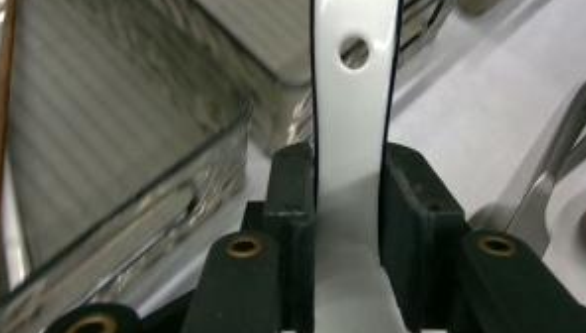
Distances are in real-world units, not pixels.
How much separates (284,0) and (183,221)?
0.546 ft

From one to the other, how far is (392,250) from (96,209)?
0.174m

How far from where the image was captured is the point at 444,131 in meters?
0.256

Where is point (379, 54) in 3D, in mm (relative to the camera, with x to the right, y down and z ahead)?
(17, -22, 85)

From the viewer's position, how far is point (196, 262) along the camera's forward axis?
211 millimetres

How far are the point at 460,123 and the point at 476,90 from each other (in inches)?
1.20

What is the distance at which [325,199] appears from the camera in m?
0.092

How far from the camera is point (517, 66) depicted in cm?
28.3

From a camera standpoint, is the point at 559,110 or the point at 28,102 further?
the point at 559,110

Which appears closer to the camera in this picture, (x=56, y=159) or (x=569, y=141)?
(x=56, y=159)

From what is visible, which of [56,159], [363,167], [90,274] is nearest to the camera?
[363,167]

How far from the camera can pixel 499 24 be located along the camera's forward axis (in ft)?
0.973

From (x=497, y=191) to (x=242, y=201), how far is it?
0.145 m

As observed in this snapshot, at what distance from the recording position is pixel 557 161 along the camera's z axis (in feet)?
0.802

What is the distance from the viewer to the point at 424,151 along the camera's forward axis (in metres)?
0.249

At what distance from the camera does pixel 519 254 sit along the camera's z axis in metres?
0.067

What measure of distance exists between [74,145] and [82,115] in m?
0.018

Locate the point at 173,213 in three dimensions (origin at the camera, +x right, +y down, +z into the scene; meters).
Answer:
(-0.048, 0.019, 0.177)

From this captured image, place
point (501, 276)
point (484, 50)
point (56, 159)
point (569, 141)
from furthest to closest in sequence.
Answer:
1. point (484, 50)
2. point (569, 141)
3. point (56, 159)
4. point (501, 276)

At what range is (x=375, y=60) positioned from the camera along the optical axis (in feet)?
0.278

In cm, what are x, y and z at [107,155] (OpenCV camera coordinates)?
(-9.6, -0.6, 22.7)

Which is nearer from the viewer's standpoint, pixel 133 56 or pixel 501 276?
pixel 501 276

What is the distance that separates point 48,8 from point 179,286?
18.6 cm
